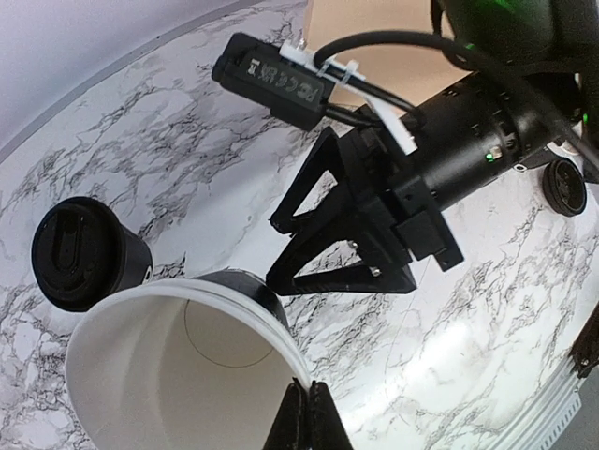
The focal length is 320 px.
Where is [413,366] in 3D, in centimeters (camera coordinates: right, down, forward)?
(12.0, 14.9, 31.6)

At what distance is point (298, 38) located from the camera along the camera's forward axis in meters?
0.379

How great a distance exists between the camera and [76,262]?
7.28 inches

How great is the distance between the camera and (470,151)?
0.132 meters

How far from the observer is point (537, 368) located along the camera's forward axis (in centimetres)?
33.2

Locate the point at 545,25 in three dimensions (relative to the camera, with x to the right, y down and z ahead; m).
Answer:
(0.092, -0.078, 0.079)

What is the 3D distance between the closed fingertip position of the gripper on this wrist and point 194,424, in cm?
6.4

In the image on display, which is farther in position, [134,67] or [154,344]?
[134,67]

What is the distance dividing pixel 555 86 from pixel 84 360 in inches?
9.16

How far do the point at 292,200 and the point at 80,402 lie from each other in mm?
171

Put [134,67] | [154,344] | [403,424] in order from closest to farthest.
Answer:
[154,344] < [403,424] < [134,67]

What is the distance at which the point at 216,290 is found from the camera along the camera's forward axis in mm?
93

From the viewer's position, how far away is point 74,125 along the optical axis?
0.322 m

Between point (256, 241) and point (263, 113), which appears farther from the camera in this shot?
point (263, 113)

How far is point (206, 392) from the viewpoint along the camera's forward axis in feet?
0.421

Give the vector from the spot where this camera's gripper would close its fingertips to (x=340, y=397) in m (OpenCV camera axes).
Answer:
(0.036, 0.121, 0.209)

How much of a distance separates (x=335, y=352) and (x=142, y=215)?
0.829ft

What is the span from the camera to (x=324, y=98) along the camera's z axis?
0.128 metres

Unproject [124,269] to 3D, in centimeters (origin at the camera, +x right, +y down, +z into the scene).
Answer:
(-13.3, 2.8, 20.5)

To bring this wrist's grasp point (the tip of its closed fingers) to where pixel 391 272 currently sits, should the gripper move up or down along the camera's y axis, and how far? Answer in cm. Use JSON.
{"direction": "up", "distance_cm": 3.4}

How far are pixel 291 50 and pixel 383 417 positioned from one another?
349 mm

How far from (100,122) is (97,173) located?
72 mm

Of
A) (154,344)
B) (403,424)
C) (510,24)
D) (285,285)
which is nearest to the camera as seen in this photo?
(510,24)

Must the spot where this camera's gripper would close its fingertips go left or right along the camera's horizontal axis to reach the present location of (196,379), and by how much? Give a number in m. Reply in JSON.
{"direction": "left", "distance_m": 0.052}

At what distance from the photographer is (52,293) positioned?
7.04 inches

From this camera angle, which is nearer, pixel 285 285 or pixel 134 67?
pixel 285 285
